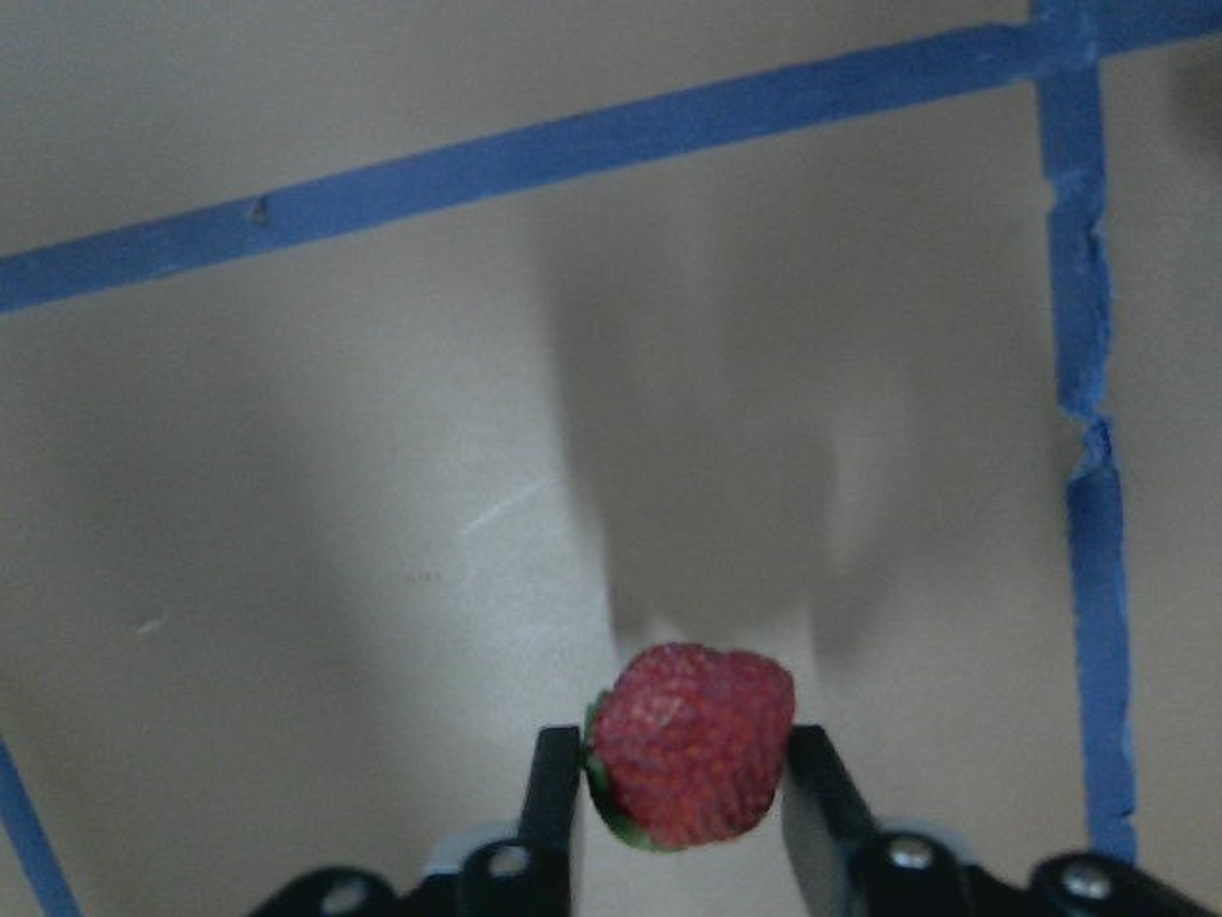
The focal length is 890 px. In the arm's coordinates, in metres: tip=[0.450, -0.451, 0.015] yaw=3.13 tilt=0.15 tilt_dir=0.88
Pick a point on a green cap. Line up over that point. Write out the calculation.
Green cap: at (615, 812)
Where the gripper would land: (681, 781)
Gap right in the picture ≈ -0.010 m
Gap up in the picture ≈ 0.005 m (measured in the arm's xy plane; from this camera angle, the point appears below the landing spot)
Picture right, in the arm's axes = (cos(yaw), sin(yaw)) = (cos(3.13), sin(3.13)) = (-1.000, 0.012)
Picture up, in the arm's axes = (-sin(yaw), cos(yaw)) = (-0.012, -1.000)
Move = gap right × picture right + gap up × picture up = -0.010 × (-1.000, 0.012) + 0.005 × (-0.012, -1.000) = (0.010, -0.005) m
Goal = tip + move = (0.450, -0.451) + (0.010, -0.005) = (0.460, -0.456) m
Length of the move = √(0.010² + (-0.005)²) = 0.011 m
Lined up before the move (within 0.02 m)? 0.011 < 0.02, so yes
